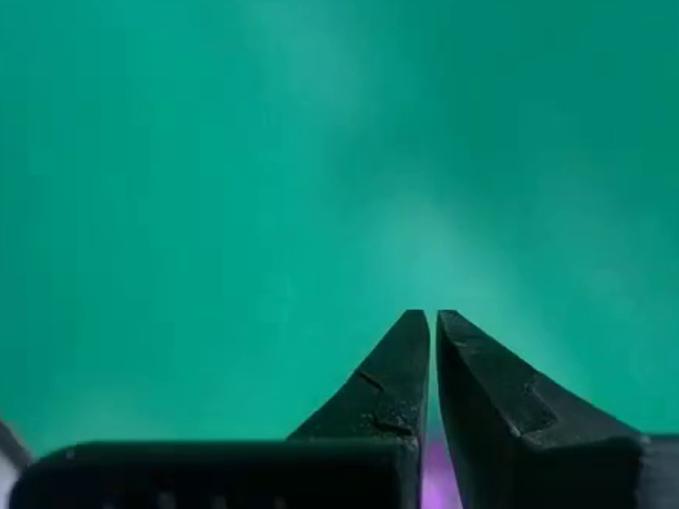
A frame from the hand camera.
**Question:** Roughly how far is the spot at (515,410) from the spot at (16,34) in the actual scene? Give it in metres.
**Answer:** roughly 0.317 m

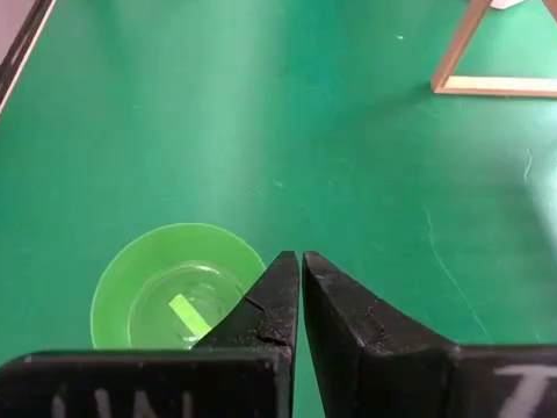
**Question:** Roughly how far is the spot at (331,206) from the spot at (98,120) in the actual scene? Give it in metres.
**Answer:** roughly 0.253 m

